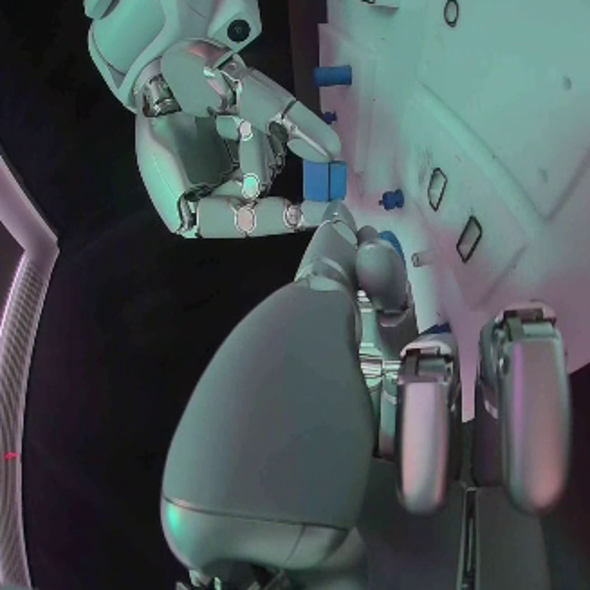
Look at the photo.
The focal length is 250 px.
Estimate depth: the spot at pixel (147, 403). about 66.3 centimeters
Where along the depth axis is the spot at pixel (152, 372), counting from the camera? about 70.2 centimeters
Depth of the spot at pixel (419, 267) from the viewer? about 17.7 centimeters
